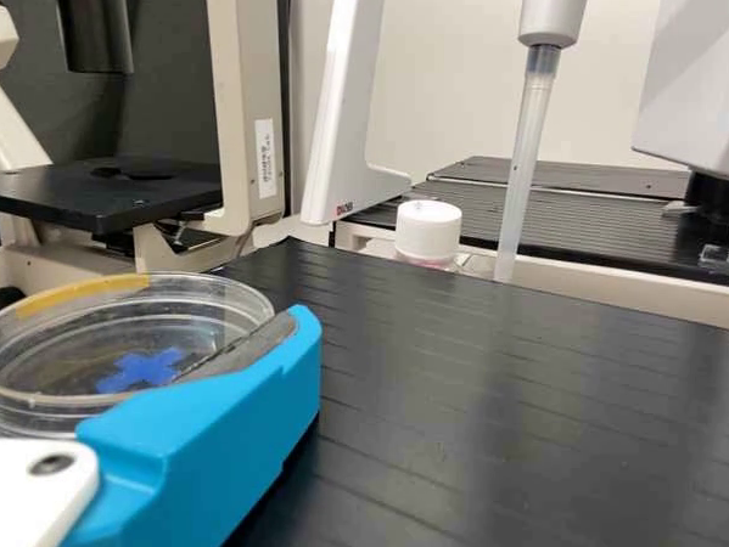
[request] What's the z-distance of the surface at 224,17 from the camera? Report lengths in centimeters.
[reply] About 34.1 centimeters.
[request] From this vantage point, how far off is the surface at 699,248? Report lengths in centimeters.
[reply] That's 38.4 centimeters.
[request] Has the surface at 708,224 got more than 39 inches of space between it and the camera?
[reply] no
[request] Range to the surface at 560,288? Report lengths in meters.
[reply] Roughly 0.358 meters from the viewpoint.
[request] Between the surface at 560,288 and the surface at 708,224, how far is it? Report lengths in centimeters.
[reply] It comes to 18.9 centimeters.
